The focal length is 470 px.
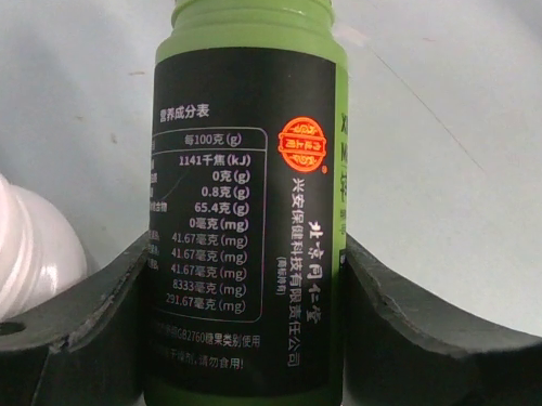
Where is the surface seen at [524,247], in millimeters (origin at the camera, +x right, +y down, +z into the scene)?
(132, 23, 248)

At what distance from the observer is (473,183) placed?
0.255 meters

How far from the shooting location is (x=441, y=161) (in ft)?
0.835

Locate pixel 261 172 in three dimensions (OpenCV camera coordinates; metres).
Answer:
(-0.002, -0.006, 0.097)

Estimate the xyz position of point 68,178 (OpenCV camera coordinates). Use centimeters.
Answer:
(-8.6, -1.1, 19.4)

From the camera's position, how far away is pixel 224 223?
9.7 centimetres

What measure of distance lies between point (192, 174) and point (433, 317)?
5.5 centimetres

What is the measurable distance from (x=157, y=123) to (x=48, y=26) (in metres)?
0.152

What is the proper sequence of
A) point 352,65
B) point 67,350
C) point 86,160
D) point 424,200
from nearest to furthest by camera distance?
1. point 67,350
2. point 86,160
3. point 424,200
4. point 352,65

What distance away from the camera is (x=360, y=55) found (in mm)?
268

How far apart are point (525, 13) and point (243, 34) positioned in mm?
312

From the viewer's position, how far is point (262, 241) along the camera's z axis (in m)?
0.097

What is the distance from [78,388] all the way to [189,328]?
0.029 m

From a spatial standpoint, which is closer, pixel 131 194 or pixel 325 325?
pixel 325 325

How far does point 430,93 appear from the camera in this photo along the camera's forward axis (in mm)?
272

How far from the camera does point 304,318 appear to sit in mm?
100

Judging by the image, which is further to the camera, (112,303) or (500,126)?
(500,126)

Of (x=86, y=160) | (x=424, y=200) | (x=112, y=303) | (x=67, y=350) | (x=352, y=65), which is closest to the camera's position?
(x=67, y=350)

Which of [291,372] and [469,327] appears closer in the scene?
[469,327]

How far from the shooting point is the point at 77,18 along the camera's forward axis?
0.735ft

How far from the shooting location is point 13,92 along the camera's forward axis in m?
0.201

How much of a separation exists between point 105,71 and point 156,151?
13.1cm

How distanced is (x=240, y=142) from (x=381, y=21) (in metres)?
0.224
